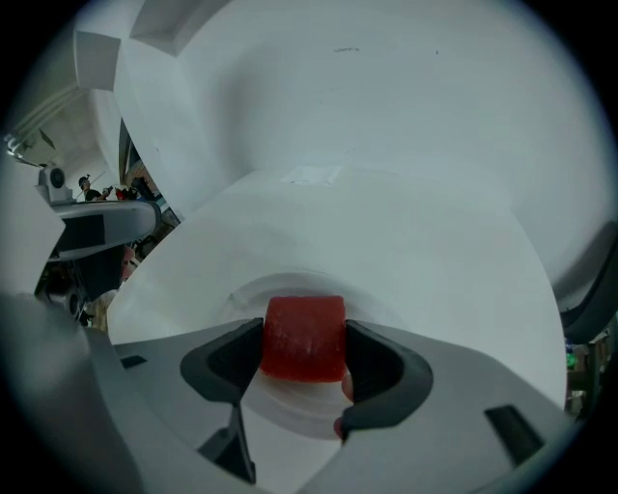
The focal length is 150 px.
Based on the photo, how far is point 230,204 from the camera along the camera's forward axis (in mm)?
320

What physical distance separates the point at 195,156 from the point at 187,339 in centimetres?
69.2

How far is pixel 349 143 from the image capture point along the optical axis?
11.56 inches

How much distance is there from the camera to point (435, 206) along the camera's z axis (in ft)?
0.684

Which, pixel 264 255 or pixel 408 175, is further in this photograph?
pixel 408 175

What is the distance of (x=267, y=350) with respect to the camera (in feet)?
0.265

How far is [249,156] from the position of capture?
1.428 ft

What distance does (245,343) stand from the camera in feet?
0.222

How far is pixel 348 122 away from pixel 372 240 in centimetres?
27.7

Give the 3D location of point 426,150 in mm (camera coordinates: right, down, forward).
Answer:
(247, -202, 226)

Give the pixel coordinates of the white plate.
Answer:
(290, 410)

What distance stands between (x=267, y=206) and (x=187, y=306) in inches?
8.60

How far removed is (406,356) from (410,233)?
186 mm

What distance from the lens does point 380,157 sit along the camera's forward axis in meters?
0.286

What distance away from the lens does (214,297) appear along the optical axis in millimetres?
164

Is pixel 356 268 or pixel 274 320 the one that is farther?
pixel 356 268

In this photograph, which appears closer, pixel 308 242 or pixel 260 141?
pixel 308 242

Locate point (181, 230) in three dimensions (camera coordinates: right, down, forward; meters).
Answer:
(-0.311, -0.040, 0.287)
